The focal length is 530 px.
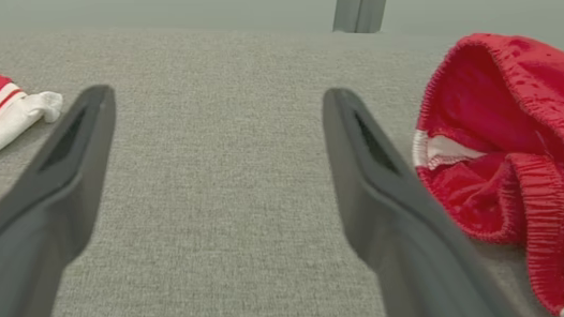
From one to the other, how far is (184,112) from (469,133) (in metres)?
0.17

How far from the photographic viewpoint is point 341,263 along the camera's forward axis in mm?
270

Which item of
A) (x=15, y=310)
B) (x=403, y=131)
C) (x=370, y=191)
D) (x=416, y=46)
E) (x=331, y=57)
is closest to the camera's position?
(x=15, y=310)

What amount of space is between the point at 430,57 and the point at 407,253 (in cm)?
41.0

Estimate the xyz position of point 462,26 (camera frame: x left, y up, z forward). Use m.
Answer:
(-0.278, 0.206, 0.833)

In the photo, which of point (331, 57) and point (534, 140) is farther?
point (331, 57)

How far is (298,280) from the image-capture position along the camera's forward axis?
260 mm

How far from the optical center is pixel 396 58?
455 mm

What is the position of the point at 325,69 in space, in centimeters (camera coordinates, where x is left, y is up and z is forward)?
(-3.5, 7.3, 42.6)

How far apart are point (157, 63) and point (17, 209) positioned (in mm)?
354

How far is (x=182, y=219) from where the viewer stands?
0.914 ft

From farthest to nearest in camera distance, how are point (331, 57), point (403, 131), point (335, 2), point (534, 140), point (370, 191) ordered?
1. point (335, 2)
2. point (331, 57)
3. point (403, 131)
4. point (534, 140)
5. point (370, 191)

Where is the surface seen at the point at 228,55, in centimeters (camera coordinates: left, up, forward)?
(4.4, 8.7, 43.3)

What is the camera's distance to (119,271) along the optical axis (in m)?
0.25

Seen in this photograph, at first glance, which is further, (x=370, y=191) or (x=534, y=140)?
(x=534, y=140)

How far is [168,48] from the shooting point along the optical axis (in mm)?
437

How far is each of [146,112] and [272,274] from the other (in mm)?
152

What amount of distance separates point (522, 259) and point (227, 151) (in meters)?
0.16

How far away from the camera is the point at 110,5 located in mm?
757

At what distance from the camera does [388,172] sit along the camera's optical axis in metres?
0.09

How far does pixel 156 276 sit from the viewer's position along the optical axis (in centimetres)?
25.1

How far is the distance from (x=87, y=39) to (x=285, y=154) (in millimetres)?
242

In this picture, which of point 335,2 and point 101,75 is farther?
point 335,2
